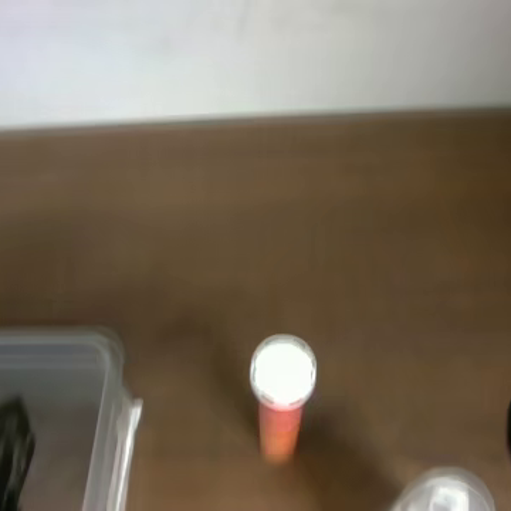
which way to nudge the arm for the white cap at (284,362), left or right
right
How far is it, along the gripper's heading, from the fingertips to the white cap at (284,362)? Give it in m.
0.128 m
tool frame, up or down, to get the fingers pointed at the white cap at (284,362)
down
